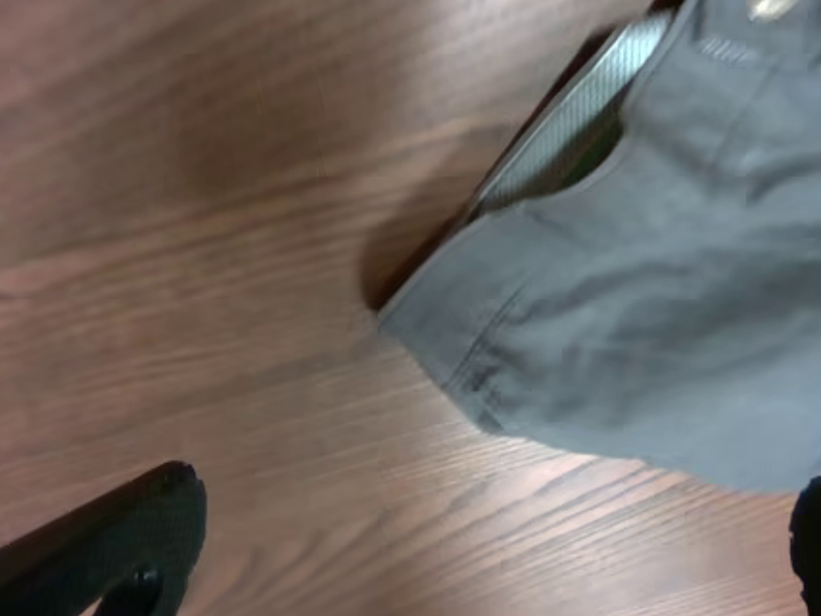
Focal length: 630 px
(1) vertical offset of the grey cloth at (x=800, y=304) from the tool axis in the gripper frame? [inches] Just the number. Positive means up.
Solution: -1.9
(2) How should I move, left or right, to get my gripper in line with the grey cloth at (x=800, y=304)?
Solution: right
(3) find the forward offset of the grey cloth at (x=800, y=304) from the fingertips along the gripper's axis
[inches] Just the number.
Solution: 6.0
